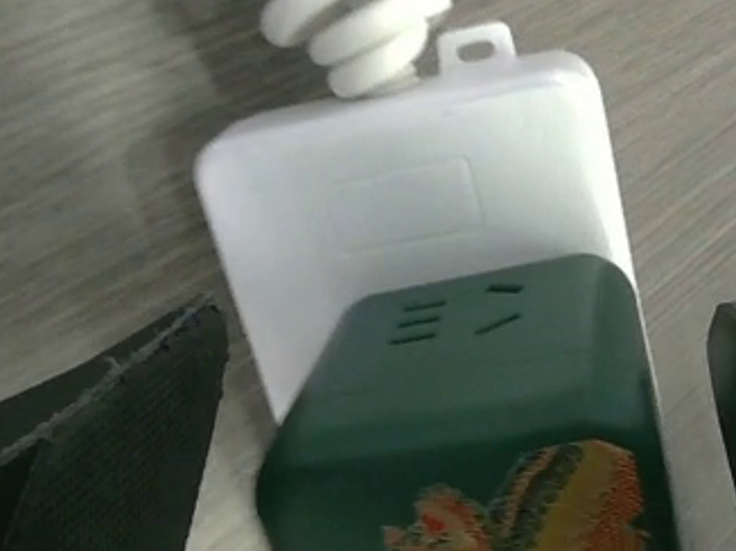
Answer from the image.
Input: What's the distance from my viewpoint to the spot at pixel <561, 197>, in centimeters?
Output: Its depth is about 14.9cm.
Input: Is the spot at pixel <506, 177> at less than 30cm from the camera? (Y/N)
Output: Y
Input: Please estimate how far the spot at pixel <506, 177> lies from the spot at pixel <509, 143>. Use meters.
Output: About 0.006m apart.
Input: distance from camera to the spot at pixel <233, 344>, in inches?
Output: 8.1in or so.
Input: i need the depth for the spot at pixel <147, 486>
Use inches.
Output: The depth is 4.7in.
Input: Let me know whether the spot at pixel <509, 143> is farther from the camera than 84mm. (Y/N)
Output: Y
